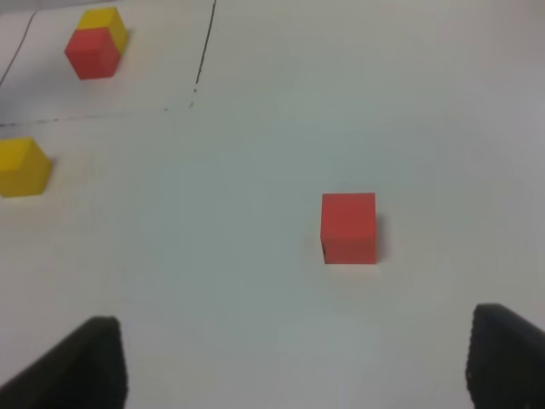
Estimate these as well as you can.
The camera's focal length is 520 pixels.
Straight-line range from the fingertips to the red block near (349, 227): 26.2 centimetres.
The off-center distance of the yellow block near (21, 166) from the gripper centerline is 22.0 centimetres to the left.
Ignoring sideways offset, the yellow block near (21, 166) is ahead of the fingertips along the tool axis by 35.7 centimetres.
